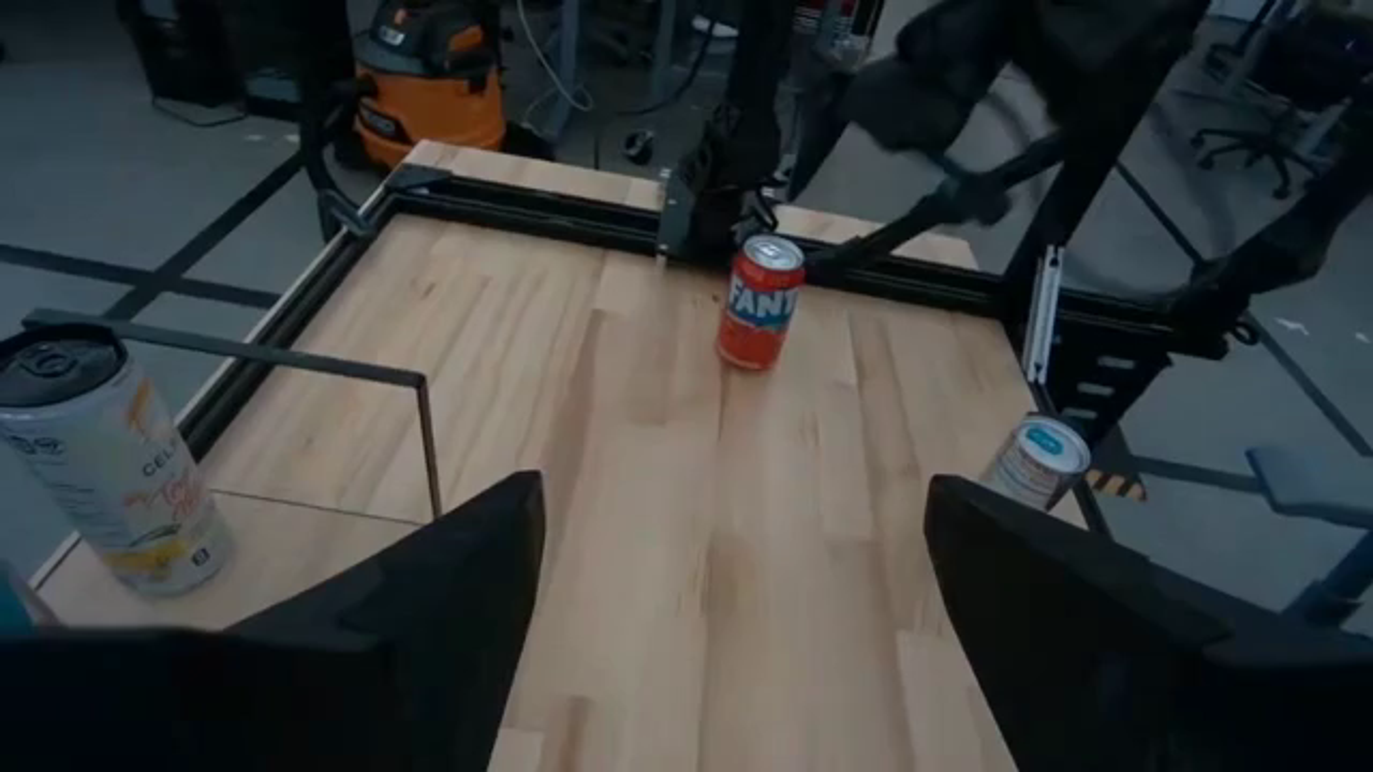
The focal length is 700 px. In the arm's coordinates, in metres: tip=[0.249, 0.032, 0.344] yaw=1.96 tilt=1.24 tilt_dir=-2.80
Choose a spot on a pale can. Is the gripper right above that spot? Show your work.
Pale can: at (108, 483)
Where the gripper would land: below the image
Offset right in the image: about -0.262 m
Offset up in the image: about 0.150 m
Image right, in the arm's axes = (cos(yaw), sin(yaw)) = (cos(1.96), sin(1.96)) = (-0.379, 0.925)
Image up, in the arm's axes = (-sin(yaw), cos(yaw)) = (-0.925, -0.379)
Move = offset right * image right + offset up * image up = -0.262 * (-0.379, 0.925) + 0.150 * (-0.925, -0.379) = (-0.039, -0.299) m
Goal = tip + move = (0.249, 0.032) + (-0.039, -0.299) = (0.210, -0.267) m
Length of the move = sqrt((-0.039)^2 + (-0.299)^2) = 0.302 m
Lined up (within 0.02 m)? 0.302 >= 0.02, so no
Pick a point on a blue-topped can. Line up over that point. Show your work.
Blue-topped can: at (1041, 459)
Where the gripper would land: below the image
Offset right in the image: about 0.255 m
Offset up in the image: about 0.261 m
Image right, in the arm's axes = (cos(yaw), sin(yaw)) = (cos(1.96), sin(1.96)) = (-0.379, 0.925)
Image up, in the arm's axes = (-sin(yaw), cos(yaw)) = (-0.925, -0.379)
Move = offset right * image right + offset up * image up = 0.255 * (-0.379, 0.925) + 0.261 * (-0.925, -0.379) = (-0.338, 0.137) m
Goal = tip + move = (0.249, 0.032) + (-0.338, 0.137) = (-0.089, 0.169) m
Length of the move = sqrt((-0.338)^2 + 0.137^2) = 0.365 m
Lined up already (within 0.02 m)? 0.365 >= 0.02, so no
